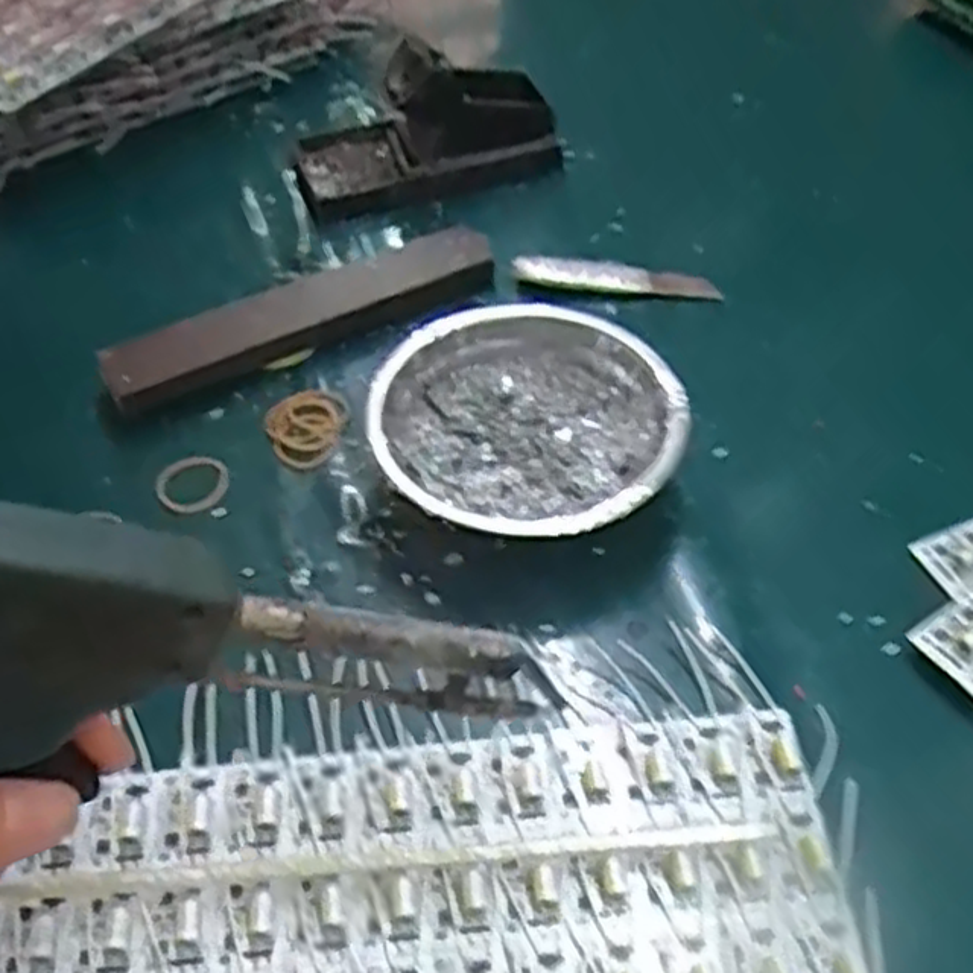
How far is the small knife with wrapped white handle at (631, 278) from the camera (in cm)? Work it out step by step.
Endpoints: (512, 269), (716, 287)
True size ≈ 10.6 cm
Size in pixels = sqrt((716 - 512)^2 + (287 - 269)^2) = 205 px
Focal length ≈ 1020 px
Depth = focal length * true size / size in pixels = 1020 * 10.6 / 205 = 52.7 cm
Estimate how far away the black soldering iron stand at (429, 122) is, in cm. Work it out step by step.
Endpoints: (293, 166), (552, 110)
True size ≈ 14.6 cm
Size in pixels = sqrt((552 - 293)^2 + (166 - 110)^2) = 265 px
Depth = focal length * true size / size in pixels = 1020 * 14.6 / 265 = 56.2 cm
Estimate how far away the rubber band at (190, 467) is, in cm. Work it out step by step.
Endpoints: (154, 484), (230, 484)
True size ≈ 3.3 cm
Size in pixels = 230 - 154 = 76 px
Depth = focal length * true size / size in pixels = 1020 * 3.3 / 76 = 44.3 cm
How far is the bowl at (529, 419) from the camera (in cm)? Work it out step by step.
Endpoints: (365, 419), (691, 419)
True size ≈ 13.9 cm
Size in pixels = 691 - 365 = 326 px
Depth = focal length * true size / size in pixels = 1020 * 13.9 / 326 = 43.5 cm
